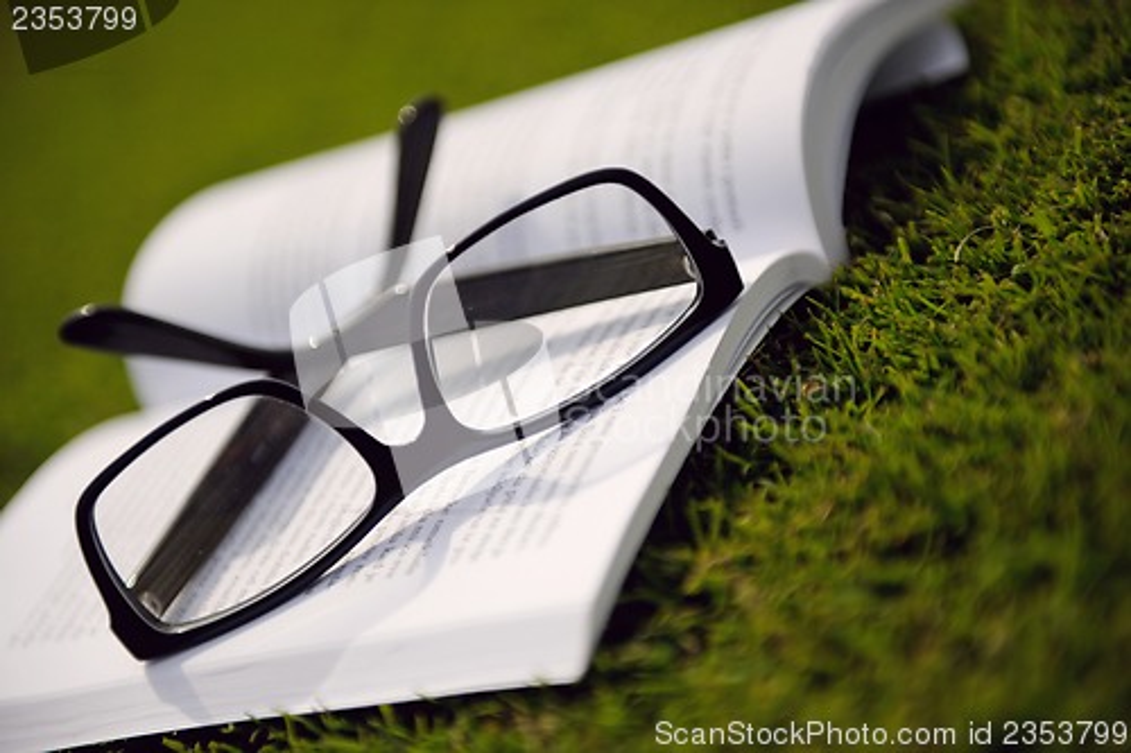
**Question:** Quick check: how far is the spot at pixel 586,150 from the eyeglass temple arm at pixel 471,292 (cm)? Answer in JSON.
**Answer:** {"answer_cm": 5.5}

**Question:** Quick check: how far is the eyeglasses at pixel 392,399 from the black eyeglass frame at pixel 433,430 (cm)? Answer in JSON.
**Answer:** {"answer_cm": 2.1}

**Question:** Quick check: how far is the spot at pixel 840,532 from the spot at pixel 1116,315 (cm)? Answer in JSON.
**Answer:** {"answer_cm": 6.0}

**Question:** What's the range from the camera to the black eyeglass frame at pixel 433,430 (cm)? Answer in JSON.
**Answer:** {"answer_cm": 31.3}

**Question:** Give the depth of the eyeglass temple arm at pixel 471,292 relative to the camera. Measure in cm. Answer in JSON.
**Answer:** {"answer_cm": 33.9}

